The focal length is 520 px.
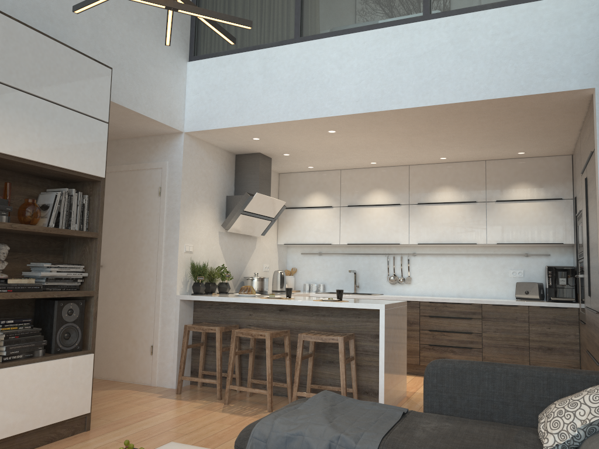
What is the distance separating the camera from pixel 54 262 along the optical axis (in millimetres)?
3583

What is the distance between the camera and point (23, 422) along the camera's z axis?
2.97m

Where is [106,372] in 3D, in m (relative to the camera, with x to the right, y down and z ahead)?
(-1.89, 1.45, 5.07)

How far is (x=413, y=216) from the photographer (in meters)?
6.10

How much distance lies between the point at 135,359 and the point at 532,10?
14.7ft

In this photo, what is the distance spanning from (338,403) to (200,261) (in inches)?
118

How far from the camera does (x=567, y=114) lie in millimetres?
4172

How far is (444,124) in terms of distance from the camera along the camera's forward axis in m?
4.54

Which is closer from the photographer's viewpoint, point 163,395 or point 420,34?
point 420,34

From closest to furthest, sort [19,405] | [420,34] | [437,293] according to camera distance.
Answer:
[19,405] < [420,34] < [437,293]

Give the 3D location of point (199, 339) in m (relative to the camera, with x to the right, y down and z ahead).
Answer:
(-0.96, 1.10, 4.94)

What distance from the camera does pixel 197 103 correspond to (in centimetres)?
495

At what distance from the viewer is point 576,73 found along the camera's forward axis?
12.0 ft

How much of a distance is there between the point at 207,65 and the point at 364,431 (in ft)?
12.7

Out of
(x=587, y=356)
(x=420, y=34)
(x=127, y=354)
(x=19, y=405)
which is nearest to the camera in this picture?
(x=19, y=405)

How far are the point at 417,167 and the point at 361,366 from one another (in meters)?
2.76

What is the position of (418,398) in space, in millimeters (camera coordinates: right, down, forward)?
(1053, 1539, 4588)

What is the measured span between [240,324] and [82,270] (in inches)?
66.4

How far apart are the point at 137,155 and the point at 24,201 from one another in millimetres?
2074

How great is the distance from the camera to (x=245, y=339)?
15.6 ft

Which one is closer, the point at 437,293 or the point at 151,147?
the point at 151,147

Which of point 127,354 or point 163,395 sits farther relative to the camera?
point 127,354

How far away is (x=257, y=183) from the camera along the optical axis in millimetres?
5705
